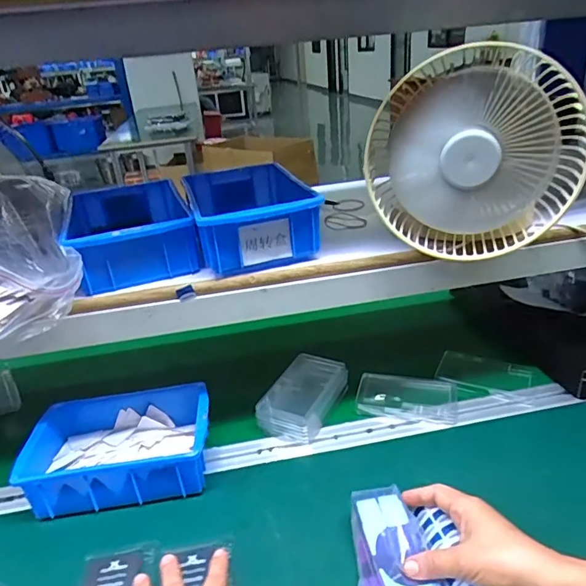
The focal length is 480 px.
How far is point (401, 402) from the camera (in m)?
0.643
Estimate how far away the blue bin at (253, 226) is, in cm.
57.8
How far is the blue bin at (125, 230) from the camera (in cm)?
55.9
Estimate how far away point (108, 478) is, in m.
0.540
